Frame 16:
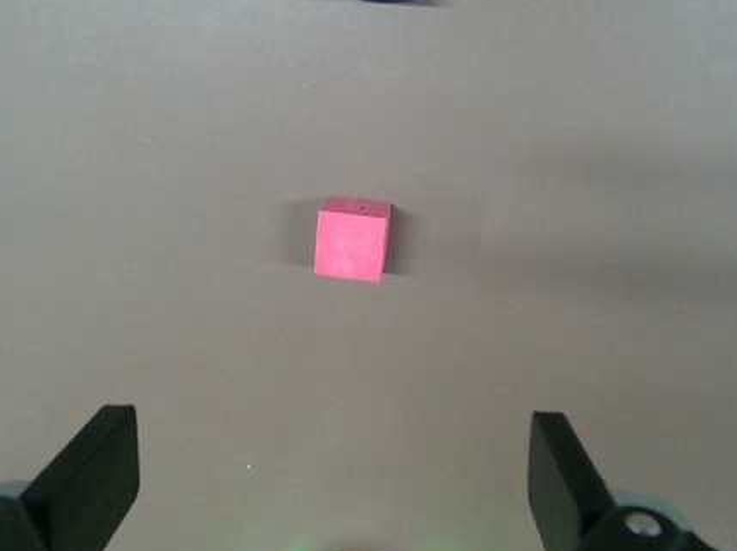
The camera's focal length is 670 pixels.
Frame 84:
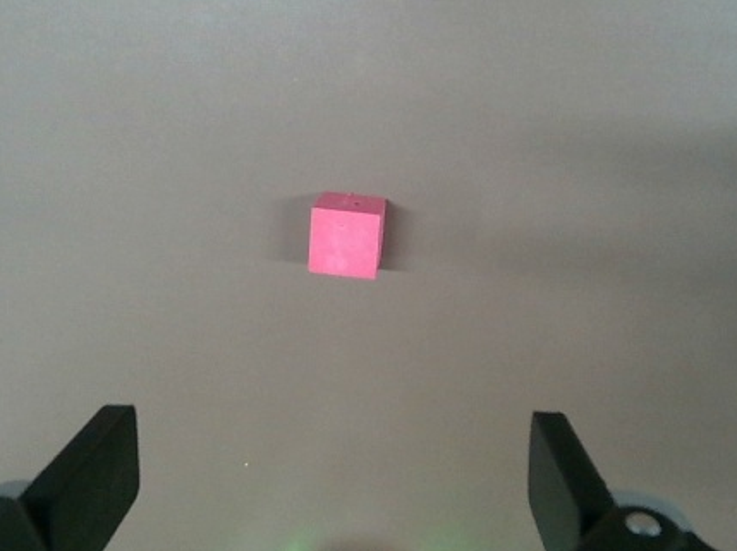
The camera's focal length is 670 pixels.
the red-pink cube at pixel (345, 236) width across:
0.06 metres.
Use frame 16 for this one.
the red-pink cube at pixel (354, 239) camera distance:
0.58 metres.
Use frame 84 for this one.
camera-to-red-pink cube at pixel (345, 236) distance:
0.57 metres.
